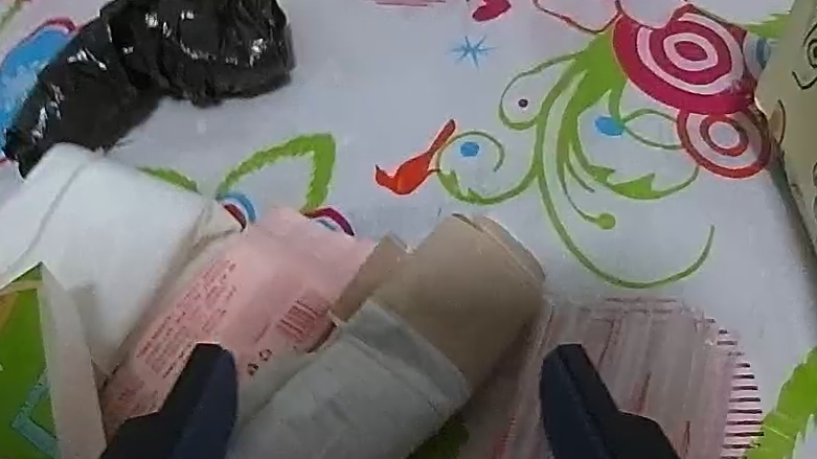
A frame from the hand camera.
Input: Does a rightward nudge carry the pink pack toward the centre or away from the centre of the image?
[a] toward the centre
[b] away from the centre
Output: [a] toward the centre
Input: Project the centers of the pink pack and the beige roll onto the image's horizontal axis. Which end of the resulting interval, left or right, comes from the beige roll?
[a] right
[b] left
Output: [a] right
